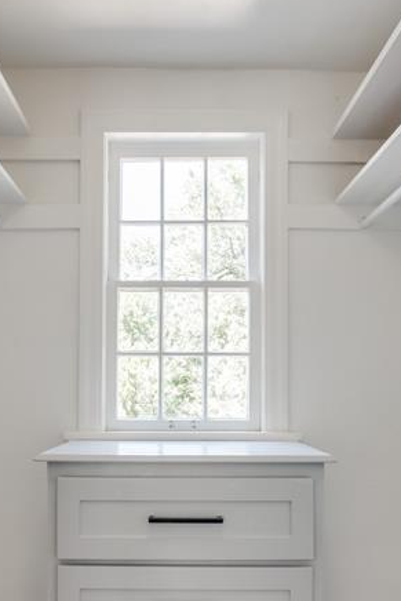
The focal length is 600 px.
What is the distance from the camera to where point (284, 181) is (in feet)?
8.92

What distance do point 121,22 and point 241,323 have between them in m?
1.28

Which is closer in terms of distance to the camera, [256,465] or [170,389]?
[256,465]

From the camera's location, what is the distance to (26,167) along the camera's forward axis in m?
2.74

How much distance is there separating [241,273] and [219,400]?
0.58 meters

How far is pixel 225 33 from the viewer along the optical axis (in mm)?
2520

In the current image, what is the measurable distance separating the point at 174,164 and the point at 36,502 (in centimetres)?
162

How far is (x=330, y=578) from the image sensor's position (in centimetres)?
246

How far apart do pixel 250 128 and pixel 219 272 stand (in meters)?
0.63

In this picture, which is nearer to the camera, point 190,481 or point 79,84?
point 190,481

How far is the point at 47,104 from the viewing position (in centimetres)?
277

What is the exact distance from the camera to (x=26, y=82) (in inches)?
109

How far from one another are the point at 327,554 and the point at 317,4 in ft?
7.07

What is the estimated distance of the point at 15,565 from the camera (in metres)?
2.46

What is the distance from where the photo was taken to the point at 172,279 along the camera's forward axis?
2.77 meters

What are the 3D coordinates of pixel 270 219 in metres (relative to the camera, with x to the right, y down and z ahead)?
(0.31, -0.34, 2.70)

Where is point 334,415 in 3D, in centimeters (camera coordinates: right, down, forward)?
(58, 50, 257)

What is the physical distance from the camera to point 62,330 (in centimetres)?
261

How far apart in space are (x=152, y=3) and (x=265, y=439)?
1.72m

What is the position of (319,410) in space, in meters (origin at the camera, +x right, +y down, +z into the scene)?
(0.51, 0.48, 2.57)

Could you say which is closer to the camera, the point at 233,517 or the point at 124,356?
the point at 233,517
